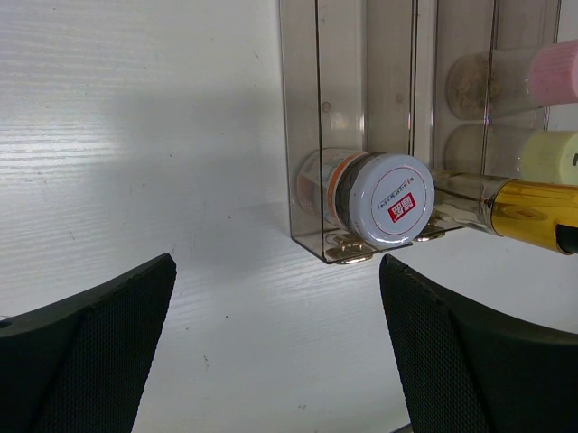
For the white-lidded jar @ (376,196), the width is 2.2 in.
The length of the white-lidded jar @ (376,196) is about 4.0 in.
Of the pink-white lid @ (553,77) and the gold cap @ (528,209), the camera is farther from the pink-white lid.
